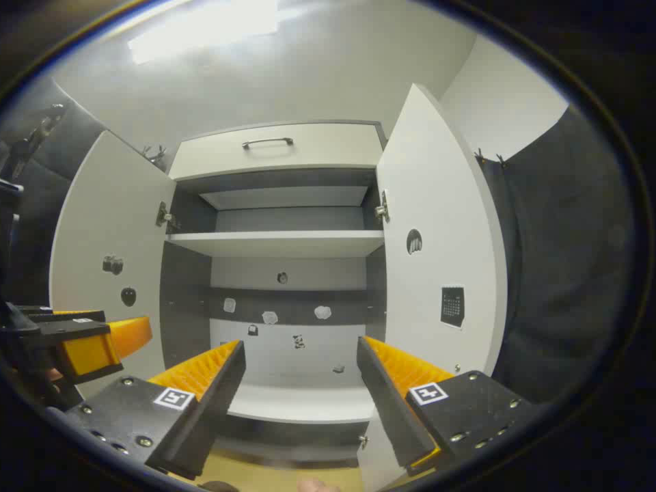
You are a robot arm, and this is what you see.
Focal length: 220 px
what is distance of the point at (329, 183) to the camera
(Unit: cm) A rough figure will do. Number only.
50
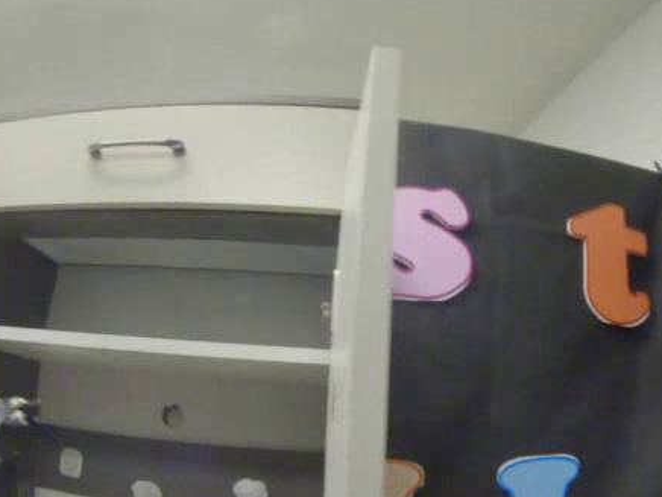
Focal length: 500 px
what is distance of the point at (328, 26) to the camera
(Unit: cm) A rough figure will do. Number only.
181
